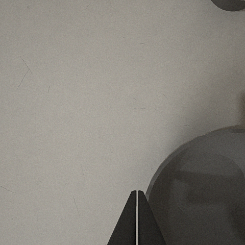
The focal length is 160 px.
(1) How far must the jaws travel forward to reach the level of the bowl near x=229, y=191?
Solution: Approximately 4.1 centimetres.
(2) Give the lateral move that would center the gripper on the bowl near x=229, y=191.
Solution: 8.9 centimetres right.
